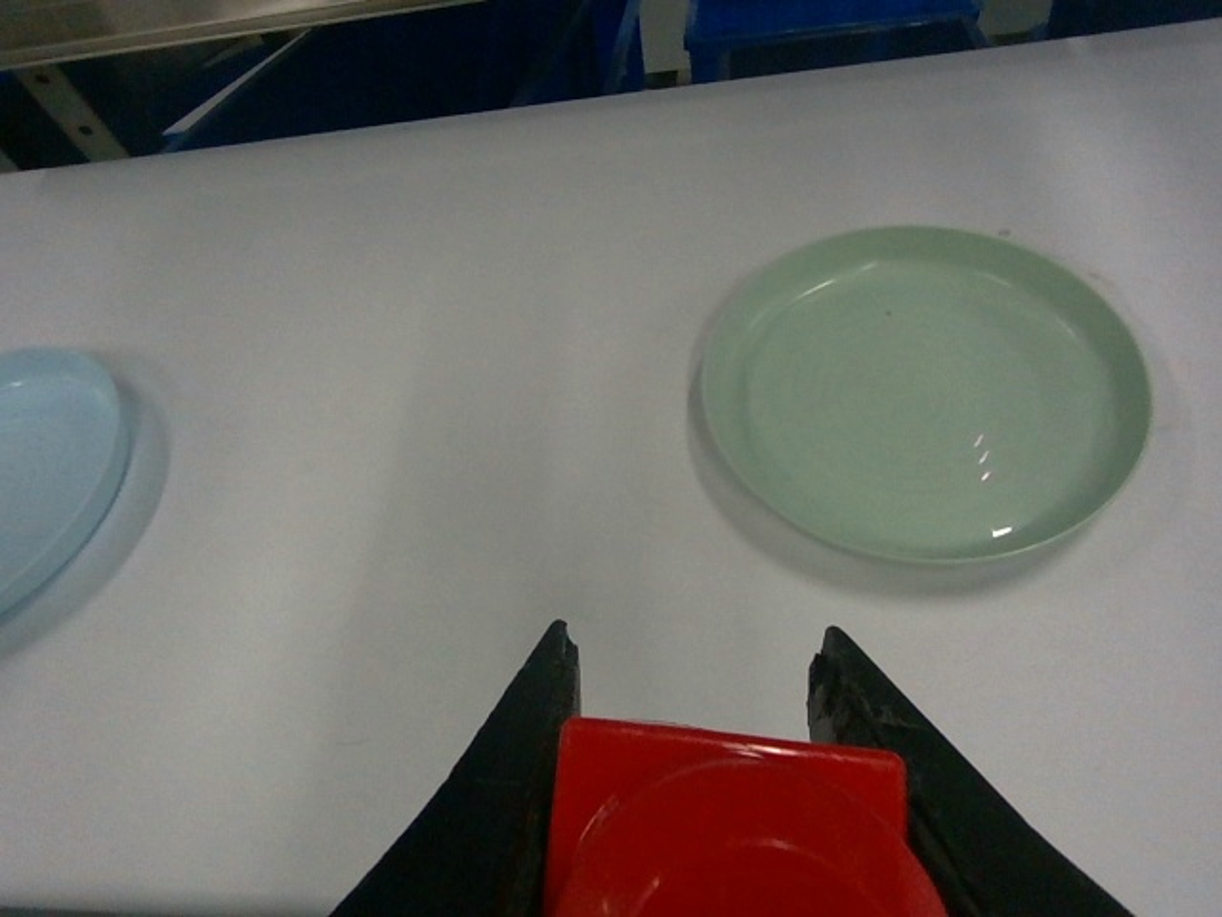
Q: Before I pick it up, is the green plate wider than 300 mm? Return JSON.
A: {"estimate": false}
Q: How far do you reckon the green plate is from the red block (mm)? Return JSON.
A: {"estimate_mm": 313}
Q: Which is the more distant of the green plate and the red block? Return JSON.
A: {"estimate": "green plate"}
